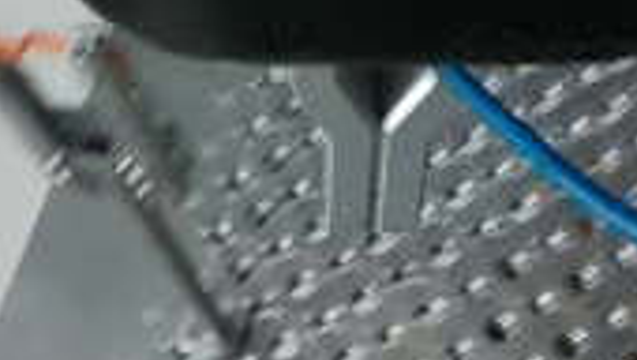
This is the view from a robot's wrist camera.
please estimate depth for the point at 294,335
(1) 76.9 centimetres
(2) 51.1 centimetres
(3) 34.0 centimetres
(3)
The point at 399,268 is how far from the camera?
(1) 48.9 centimetres
(2) 34.5 centimetres
(2)
please estimate depth for the point at 110,238
(1) 36.1 centimetres
(2) 6.1 centimetres
(3) 11.0 centimetres
(4) 20.0 centimetres
(1)
Tell me the distance from the viewpoint to the point at 88,264.
(1) 35.8 centimetres
(2) 74.4 centimetres
(1)
Please report the distance between the lens and the point at 563,316.
(1) 33.1 centimetres
(2) 15.6 centimetres
(1)
What's the camera's distance to the point at 305,260?
(1) 23.3 centimetres
(2) 34.9 centimetres
(2)
